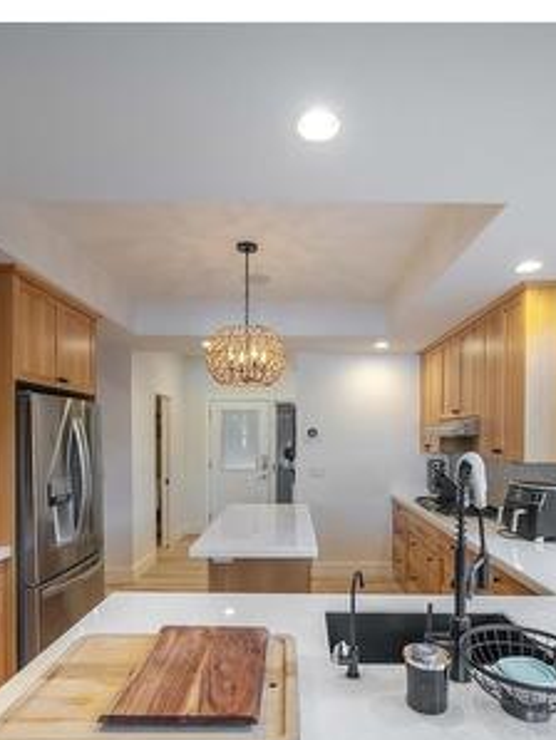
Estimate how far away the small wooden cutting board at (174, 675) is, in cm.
102.7
